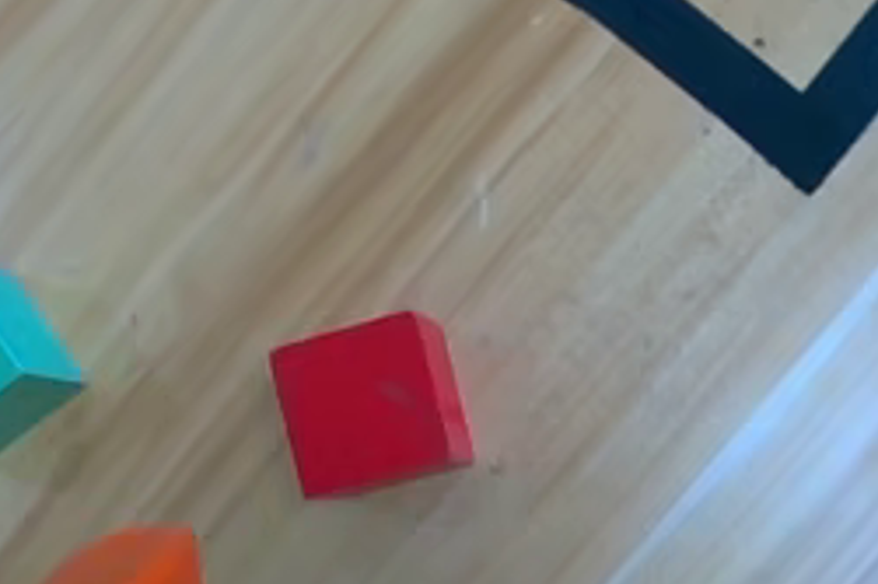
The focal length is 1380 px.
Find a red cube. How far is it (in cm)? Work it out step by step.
Location: (369, 393)
Opposite edges: (351, 328), (390, 480)
Size in pixels = sqrt((390 - 351)^2 + (480 - 328)^2) = 157 px
True size: about 4.0 cm
Distance from the camera = focal length * true size / size in pixels = 1380 * 4.0 / 157 = 35.2 cm
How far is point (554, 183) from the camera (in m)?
0.382
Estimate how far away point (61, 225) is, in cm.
39.7
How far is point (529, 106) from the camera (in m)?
0.383
